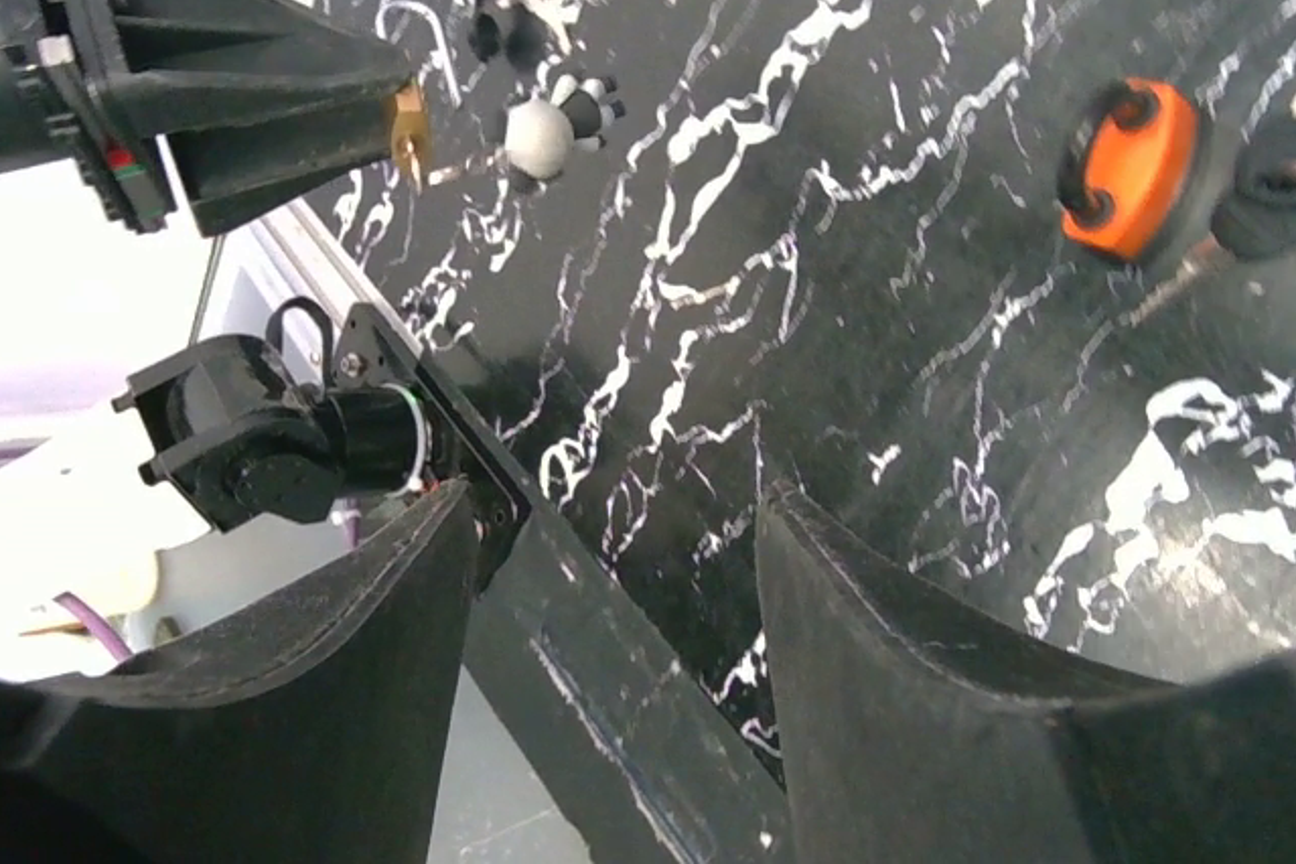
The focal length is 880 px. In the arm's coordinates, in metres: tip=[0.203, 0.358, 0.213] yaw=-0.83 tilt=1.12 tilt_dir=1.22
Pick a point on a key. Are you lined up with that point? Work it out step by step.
Key: at (1270, 213)
Spot straight below the gripper: (999, 460)
Gap right in the image ~ 0.077 m
Gap up in the image ~ 0.068 m
Image right, in the arm's axes = (cos(yaw), sin(yaw)) = (cos(-0.83), sin(-0.83)) = (0.675, -0.738)
Image up, in the arm's axes = (-sin(yaw), cos(yaw)) = (0.738, 0.675)
Move = gap right * image right + gap up * image up = 0.077 * (0.675, -0.738) + 0.068 * (0.738, 0.675) = (0.102, -0.011) m
Goal = tip + move = (0.203, 0.358) + (0.102, -0.011) = (0.305, 0.347) m
Length of the move = sqrt(0.102**2 + (-0.011)**2) = 0.103 m
Lined up (within 0.02 m)? 0.103 >= 0.02, so no
